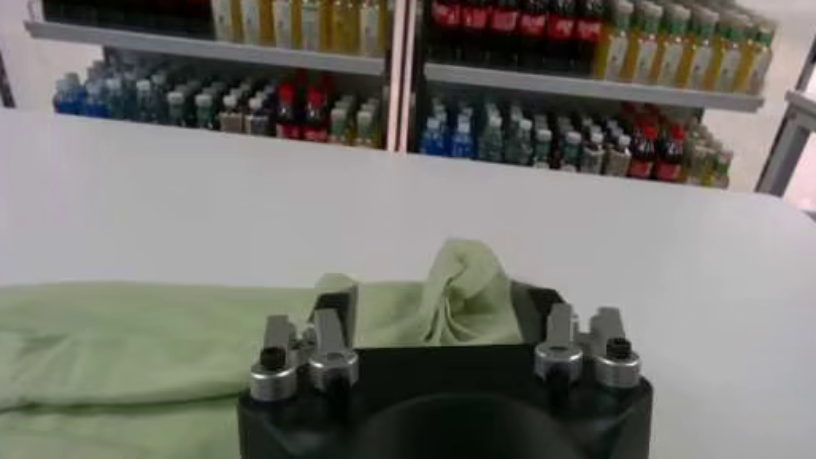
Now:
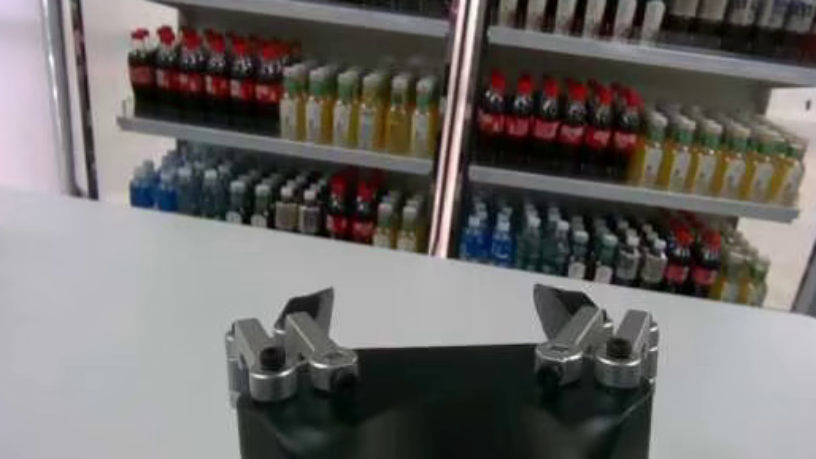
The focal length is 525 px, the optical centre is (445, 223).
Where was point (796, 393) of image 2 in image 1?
[757, 271]
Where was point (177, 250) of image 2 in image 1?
[78, 155]
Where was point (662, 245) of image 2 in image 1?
[627, 141]
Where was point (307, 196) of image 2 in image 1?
[252, 104]
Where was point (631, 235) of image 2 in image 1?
[595, 132]
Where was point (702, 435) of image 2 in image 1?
[661, 318]
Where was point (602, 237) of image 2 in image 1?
[566, 135]
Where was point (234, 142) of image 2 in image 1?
[163, 46]
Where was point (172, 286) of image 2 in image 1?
[70, 194]
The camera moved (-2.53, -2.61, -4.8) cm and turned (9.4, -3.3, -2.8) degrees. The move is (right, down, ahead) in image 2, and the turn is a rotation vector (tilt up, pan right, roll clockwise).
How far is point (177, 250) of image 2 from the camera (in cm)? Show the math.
In image 1: (78, 155)
Lens distortion: small
Corrected for the turn = (78, 155) rotated by (-9.4, 3.3, 2.8) degrees = (126, 226)
Parallax in x = 126 − 177 = -51 px
Pixels from centre = 126 − 445 = -319 px
Depth = (focal length × move right − pixels from centre × move ahead) / parallax = (525 × (-2.53) − (-319) × (-4.8)) / (-51) = (-1328.25 − 1531.2) / (-51) = -2859.45 / (-51) = 56.1 cm
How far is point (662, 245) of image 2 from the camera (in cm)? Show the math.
In image 1: (627, 141)
Lens distortion: small
Corrected for the turn = (627, 141) rotated by (-9.4, 3.3, 2.8) degrees = (661, 237)
Parallax in y = 237 − 245 = -8 px, too small to triangulate
Estimated depth ≈ 145.7 cm
